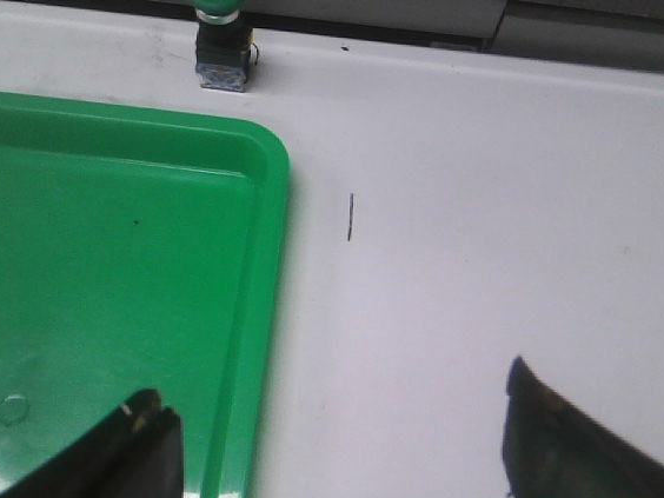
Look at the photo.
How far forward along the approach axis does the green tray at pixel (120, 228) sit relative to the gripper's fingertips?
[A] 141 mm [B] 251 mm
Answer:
B
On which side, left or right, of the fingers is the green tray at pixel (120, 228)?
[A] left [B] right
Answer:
A
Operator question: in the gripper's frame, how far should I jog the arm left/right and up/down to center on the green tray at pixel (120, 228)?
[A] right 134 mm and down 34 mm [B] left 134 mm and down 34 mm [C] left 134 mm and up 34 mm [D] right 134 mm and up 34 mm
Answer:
B
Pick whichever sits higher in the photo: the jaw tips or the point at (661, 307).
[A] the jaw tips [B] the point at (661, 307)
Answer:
B
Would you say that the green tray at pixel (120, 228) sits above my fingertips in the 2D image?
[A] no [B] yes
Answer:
B
